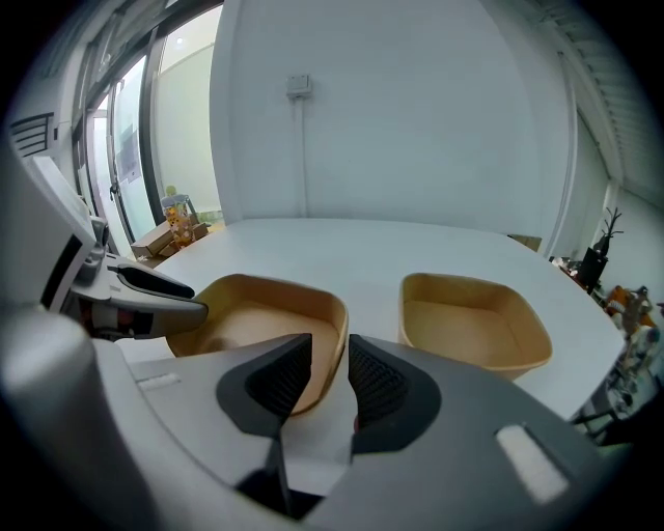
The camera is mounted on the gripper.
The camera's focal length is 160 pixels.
**Question:** how about the surface at (246, 305), is it farther than 0.13 m from the camera
(Y/N)
**Answer:** Y

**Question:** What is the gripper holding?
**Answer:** Nothing that can be seen

**Question:** Please report the distance between the lens and the surface at (458, 211). No need to be exact.
**Answer:** 0.57 m

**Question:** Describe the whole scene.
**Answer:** A white table with rounded edges stands in a white-walled room, with two tan containers on it. Gripper jaws with dark, ridged tips are in the foreground, and another robotic arm or gripper reaches in from the left. Glass doors are at the left, and assorted clutter is visible off both sides of the table.

**Question:** What is the distance between the camera and the tan container at (250, 312)? No need to be exact.
**Answer:** 0.16 m

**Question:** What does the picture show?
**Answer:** A wide-angle view over a gripper's dark-tipped jaws toward two tan containers on a white table.

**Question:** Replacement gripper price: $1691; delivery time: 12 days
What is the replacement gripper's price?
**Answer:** $1691

